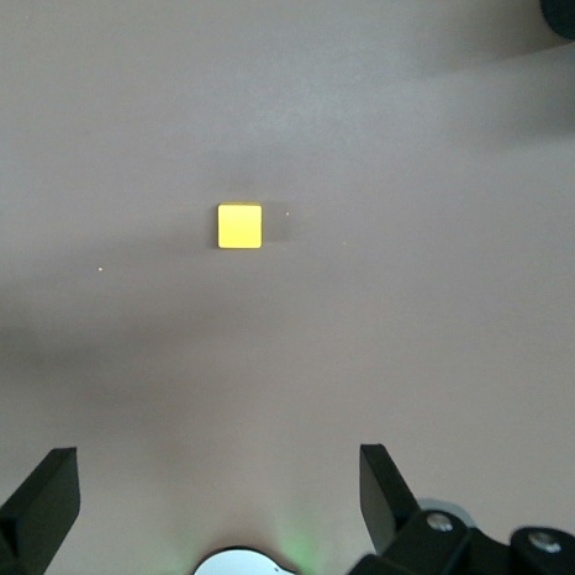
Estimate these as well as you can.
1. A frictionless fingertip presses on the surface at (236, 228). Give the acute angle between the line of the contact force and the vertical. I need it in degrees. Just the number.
3
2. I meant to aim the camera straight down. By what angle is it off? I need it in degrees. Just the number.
16
